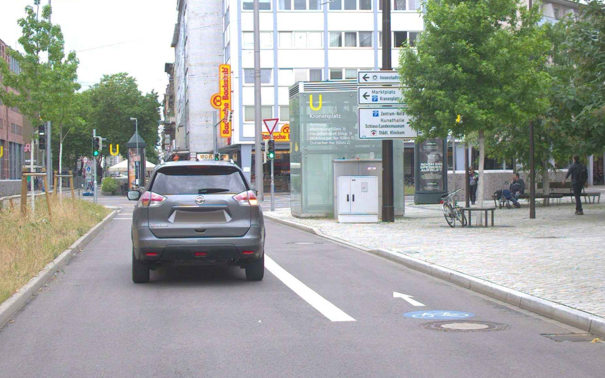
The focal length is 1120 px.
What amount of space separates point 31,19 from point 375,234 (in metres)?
9.90

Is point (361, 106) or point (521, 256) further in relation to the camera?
point (361, 106)

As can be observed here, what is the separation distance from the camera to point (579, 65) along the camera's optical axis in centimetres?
4051

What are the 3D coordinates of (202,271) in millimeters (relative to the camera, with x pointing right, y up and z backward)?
(-1312, -1075, -14662)

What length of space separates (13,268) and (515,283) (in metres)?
6.38

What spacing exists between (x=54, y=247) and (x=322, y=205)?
17899 mm

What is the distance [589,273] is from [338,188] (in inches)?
802

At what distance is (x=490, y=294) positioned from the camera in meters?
13.9

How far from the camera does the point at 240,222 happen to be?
14519 millimetres

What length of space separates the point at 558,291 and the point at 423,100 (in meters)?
16.8

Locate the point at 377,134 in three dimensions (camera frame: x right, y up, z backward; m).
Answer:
(2.19, 1.59, -32.95)

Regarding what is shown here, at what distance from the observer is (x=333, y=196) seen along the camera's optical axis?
3607cm

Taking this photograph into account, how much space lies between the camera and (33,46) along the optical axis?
87.7 ft

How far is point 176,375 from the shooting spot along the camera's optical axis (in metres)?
8.71

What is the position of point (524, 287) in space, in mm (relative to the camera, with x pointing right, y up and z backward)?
(2724, -1206, -13815)

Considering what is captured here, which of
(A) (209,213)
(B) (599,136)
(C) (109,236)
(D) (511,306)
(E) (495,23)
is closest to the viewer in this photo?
(D) (511,306)

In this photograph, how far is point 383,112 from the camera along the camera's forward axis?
3299 cm

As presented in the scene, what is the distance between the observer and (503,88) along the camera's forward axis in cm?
2929

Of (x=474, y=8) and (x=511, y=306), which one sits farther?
(x=474, y=8)

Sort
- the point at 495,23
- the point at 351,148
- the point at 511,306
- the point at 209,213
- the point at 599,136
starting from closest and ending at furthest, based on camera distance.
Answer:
1. the point at 511,306
2. the point at 209,213
3. the point at 495,23
4. the point at 599,136
5. the point at 351,148

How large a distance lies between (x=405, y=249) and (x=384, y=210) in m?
10.1

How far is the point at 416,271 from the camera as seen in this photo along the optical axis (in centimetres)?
1788

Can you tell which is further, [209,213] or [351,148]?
[351,148]
